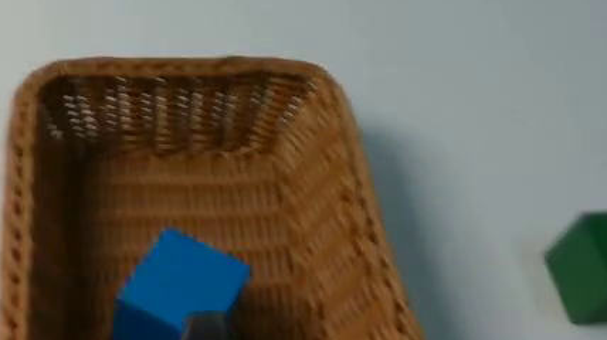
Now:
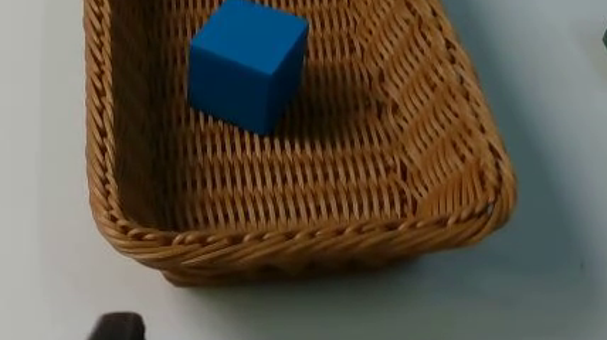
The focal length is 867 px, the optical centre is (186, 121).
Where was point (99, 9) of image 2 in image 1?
[18, 244]
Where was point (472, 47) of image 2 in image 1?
[415, 266]
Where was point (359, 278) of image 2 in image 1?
out of view
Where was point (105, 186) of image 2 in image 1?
out of view
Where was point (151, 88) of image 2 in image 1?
[72, 314]
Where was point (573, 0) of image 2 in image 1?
[516, 210]
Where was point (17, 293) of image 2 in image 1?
out of view
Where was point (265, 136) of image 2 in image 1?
out of view
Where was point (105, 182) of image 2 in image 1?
out of view
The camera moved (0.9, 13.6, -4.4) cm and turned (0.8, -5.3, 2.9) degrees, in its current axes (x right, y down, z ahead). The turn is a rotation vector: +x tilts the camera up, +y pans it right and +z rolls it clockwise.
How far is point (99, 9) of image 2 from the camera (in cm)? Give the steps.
Same point in image 1: (18, 244)
Lens distortion: small
Corrected for the turn = (18, 244) rotated by (-0.8, 5.3, -2.9) degrees = (106, 261)
Disparity in y = 261 - 9 = 252 px
Pixels from centre = 261 - 121 = 140 px
Depth = (focal length * move down - pixels from centre * move ahead) / disparity = (867 * 13.6 - 140 * (-4.4)) / 252 = (11791.2 - (-616)) / 252 = 12407.2 / 252 = 49.2 cm
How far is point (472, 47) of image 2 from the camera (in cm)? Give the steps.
Same point in image 1: (415, 266)
Lens distortion: small
Corrected for the turn = (415, 266) rotated by (-0.8, 5.3, -2.9) degrees = (512, 269)
Disparity in y = 269 - 47 = 222 px
Pixels from centre = 269 - 121 = 148 px
Depth = (focal length * move down - pixels from centre * move ahead) / disparity = (867 * 13.6 - 148 * (-4.4)) / 222 = (11791.2 - (-651.2)) / 222 = 12442.4 / 222 = 56.0 cm
